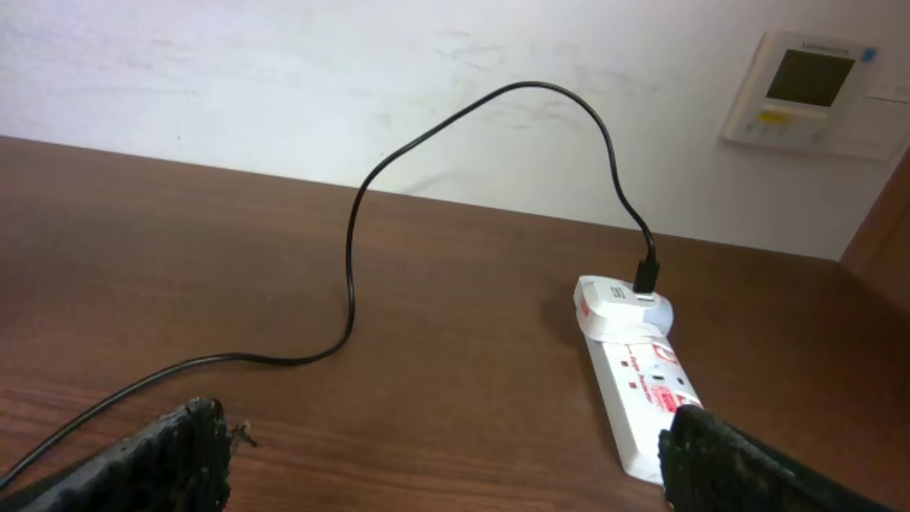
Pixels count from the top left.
Operator: Distance the end effector must still advance to draw level with the socket at <641, 371>? Give it in inches. Just the number.
Robot: 7.8
Operator: lateral delta fingertips to the socket at <641, 371>
Give it in inches.
Robot: right 5.4
